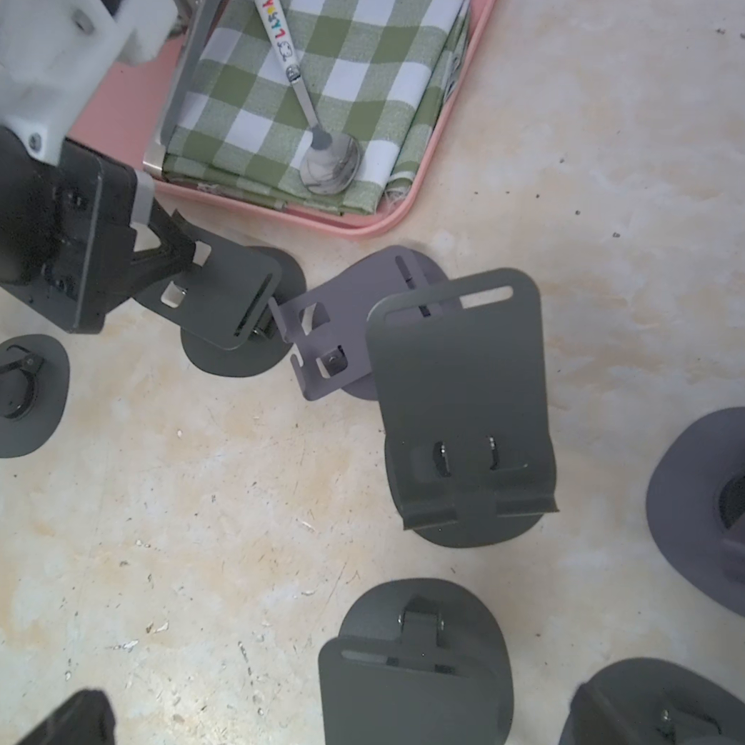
Question: how far in front of the tool tip is the spoon, along the approach
Answer: Roughly 0.249 metres ahead of the tips.

Question: What lateral correction lines the TCP up with the spoon?
Answer: That's 0.009 metres left.

